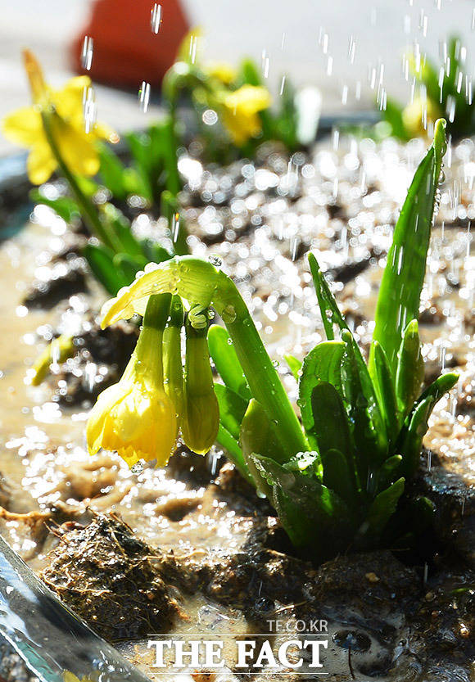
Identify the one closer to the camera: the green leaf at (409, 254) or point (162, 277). point (162, 277)
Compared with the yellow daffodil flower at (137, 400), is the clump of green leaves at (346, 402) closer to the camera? Nope
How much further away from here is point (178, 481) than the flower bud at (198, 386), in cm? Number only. 10.1
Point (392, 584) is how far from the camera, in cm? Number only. 36.4
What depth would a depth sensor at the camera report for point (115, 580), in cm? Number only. 36.6
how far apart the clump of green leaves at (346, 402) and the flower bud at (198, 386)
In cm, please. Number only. 5.8
